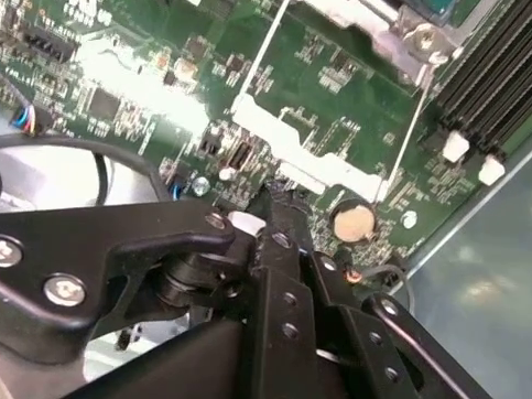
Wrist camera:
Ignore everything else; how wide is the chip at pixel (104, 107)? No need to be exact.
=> about 1 cm
